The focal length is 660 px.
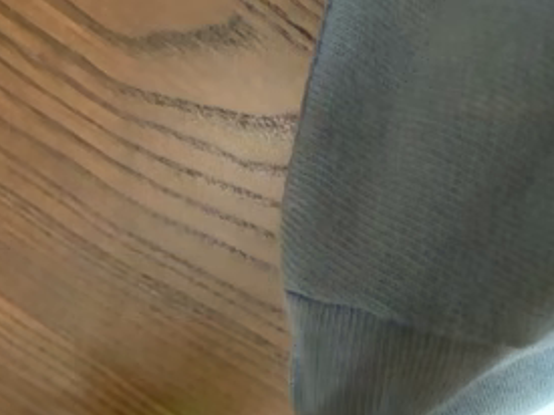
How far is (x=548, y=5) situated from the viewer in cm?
11.8

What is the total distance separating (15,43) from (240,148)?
0.057 metres

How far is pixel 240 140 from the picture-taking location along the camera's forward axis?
0.149 meters

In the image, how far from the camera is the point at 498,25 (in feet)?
0.399

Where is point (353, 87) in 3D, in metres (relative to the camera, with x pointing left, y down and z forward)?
(-0.016, -0.024, 0.134)

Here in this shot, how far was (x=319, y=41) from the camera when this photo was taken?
0.431ft

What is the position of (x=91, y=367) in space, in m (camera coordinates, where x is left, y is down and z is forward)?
(0.057, 0.050, 0.208)

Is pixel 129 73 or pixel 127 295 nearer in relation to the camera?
pixel 129 73

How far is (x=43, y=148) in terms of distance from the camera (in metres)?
0.169

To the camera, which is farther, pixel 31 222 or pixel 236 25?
pixel 31 222

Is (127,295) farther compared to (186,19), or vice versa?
(127,295)

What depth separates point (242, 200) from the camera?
0.514ft

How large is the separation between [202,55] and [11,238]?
86 millimetres

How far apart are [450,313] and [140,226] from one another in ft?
0.266

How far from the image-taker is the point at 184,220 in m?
0.166

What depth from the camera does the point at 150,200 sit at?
166 millimetres

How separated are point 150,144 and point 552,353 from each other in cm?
10.6

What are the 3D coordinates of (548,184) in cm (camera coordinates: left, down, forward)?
(-5.6, -0.5, 13.1)

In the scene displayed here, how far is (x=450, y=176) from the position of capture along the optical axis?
0.135 meters

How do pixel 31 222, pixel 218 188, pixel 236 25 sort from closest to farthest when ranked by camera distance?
pixel 236 25 < pixel 218 188 < pixel 31 222

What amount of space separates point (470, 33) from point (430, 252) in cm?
4.7

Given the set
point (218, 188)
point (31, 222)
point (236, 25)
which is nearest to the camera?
point (236, 25)

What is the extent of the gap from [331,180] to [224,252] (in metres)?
0.039
